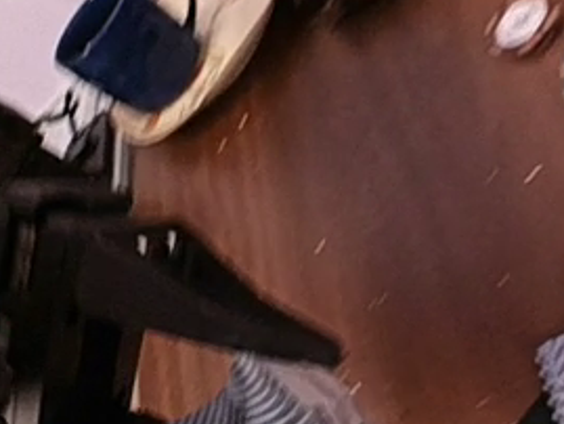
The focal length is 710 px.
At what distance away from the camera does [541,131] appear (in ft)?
1.036

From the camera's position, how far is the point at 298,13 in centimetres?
50.4

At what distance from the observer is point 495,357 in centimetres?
28.6

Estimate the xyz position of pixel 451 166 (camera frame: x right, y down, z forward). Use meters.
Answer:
(0.084, -0.023, 0.345)

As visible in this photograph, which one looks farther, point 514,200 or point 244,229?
point 244,229

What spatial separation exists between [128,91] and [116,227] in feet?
1.147

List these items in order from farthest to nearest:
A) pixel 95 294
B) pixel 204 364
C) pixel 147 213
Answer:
pixel 147 213 → pixel 204 364 → pixel 95 294

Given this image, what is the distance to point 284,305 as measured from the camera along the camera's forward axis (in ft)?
1.269

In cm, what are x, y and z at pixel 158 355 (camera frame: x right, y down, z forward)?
(-8.1, 9.1, 45.1)

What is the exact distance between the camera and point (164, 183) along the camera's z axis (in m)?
0.531

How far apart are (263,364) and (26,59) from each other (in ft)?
2.080

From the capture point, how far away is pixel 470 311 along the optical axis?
0.995 feet

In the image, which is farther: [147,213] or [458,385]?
[147,213]

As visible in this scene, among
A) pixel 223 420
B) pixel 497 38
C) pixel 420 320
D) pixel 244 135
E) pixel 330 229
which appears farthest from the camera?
pixel 244 135

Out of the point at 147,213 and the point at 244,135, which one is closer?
the point at 244,135

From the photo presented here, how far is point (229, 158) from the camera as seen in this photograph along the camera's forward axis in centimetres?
48.4

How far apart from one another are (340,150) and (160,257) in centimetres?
21.3

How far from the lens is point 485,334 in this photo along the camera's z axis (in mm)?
293

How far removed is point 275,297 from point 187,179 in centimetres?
14.9

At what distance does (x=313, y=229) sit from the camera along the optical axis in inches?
15.57

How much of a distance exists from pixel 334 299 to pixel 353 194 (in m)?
0.060

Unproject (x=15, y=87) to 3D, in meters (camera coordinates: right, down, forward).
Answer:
(-0.301, -0.137, 0.757)

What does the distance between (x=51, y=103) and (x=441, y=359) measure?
1.976 feet
